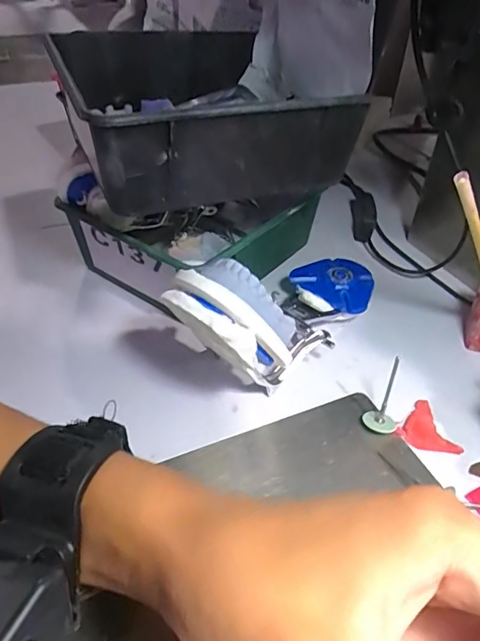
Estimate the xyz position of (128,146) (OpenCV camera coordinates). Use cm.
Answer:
(-5.7, -8.9, 24.6)

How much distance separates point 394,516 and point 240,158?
207 mm

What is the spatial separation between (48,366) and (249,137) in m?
0.209

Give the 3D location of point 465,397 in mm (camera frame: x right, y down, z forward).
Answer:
(148, 51, 316)

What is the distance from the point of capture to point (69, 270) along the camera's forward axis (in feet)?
1.332

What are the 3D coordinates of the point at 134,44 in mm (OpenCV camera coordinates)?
(-75, -196, 342)

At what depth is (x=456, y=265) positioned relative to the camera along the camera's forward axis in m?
0.413

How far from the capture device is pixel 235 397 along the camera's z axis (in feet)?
1.018

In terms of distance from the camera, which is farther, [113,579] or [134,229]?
[134,229]

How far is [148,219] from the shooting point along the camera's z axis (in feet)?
1.265

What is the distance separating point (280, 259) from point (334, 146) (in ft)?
0.449

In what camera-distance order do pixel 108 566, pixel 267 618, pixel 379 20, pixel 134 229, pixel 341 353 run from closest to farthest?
pixel 267 618
pixel 108 566
pixel 379 20
pixel 341 353
pixel 134 229

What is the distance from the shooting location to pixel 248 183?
29.2 cm

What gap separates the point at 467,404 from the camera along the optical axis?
1.021 feet

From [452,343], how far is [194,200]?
21.3cm

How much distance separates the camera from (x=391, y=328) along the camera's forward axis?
0.361 m

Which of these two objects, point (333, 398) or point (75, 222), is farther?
point (75, 222)

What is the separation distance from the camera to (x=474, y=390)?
322 mm

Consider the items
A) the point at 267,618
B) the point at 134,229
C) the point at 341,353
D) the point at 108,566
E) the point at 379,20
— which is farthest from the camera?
the point at 134,229

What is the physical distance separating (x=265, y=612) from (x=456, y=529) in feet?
0.182

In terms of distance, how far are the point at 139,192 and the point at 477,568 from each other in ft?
0.747

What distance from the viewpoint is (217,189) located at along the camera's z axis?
0.290 metres

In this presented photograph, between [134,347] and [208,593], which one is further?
[134,347]
